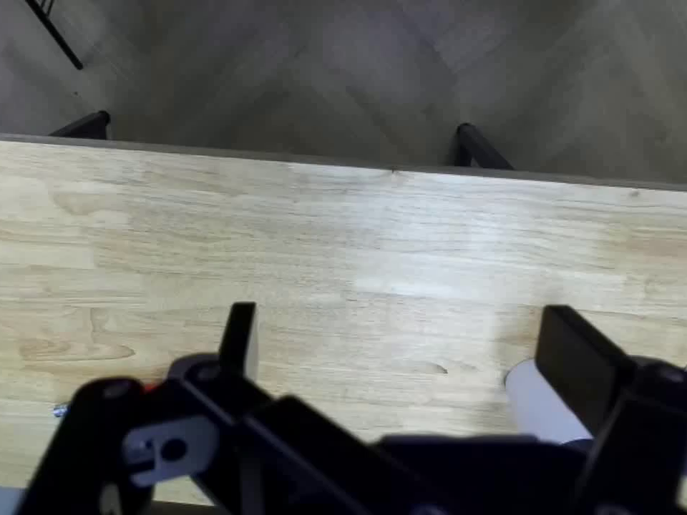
Which one's further back, the spot at pixel (349,353) or the spot at pixel (615,61)?

spot at pixel (615,61)

Need depth of the spot at pixel (243,468) from the camera. Give it in centimeters. Roughly is fine. Just the number.

10

Guess how far the spot at pixel (434,307) is from the lens. Give it in centimeters. Roughly is fine. Just the number.

59

